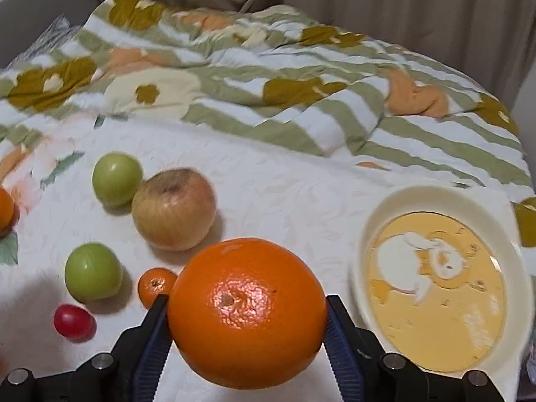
Would a depth camera at this viewpoint give the mandarin at (246, 306) a greater depth reading than the apple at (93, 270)? Format: JSON
Answer: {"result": "no"}
If the gripper were lined up over the mandarin at (246, 306) but meant to reach the apple, which way should it shift in the image, left or right? Format: JSON
Answer: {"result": "left"}
In image terms, which way, left or right, should the gripper shift to go from the apple over to the mandarin at (246, 306)? Format: JSON
Answer: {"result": "right"}
Suppose you stand behind the camera facing the same way. Which shoulder, left or right, is the tomato at (156, 281) closer to? Format: JSON
Answer: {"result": "left"}
